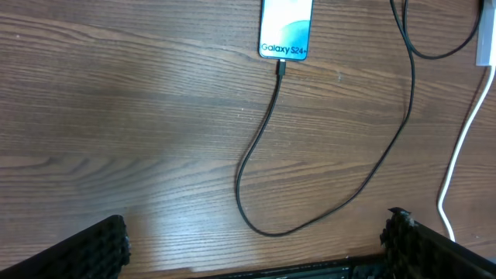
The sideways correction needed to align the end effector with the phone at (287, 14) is 0.05 meters right.
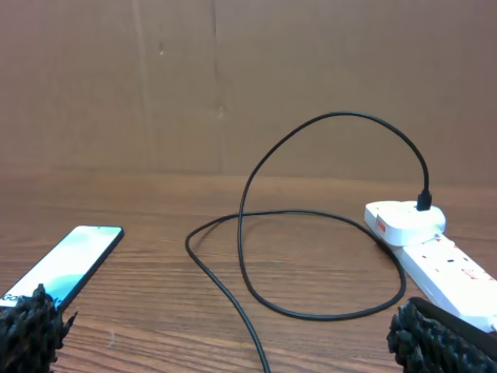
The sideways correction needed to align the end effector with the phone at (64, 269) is 0.20 meters left.
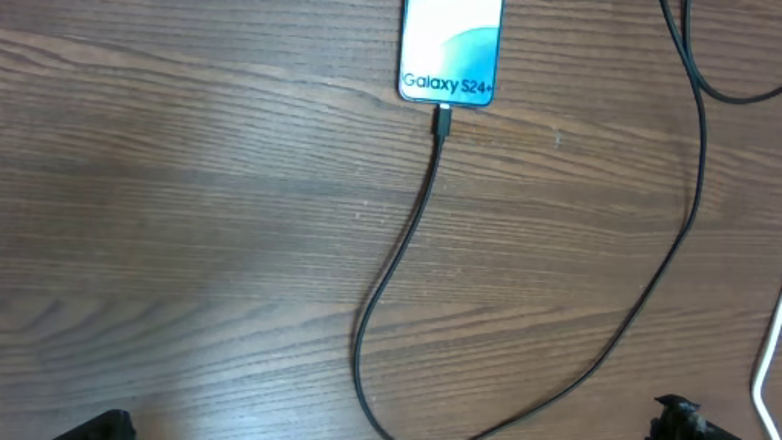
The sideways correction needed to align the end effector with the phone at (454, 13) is 0.05 meters right.
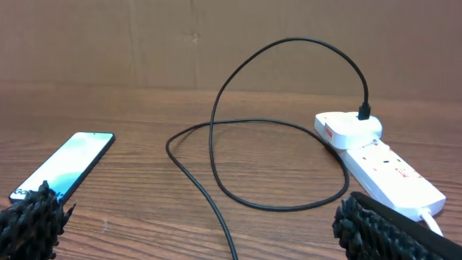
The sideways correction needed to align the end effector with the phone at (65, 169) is 0.20 meters left.
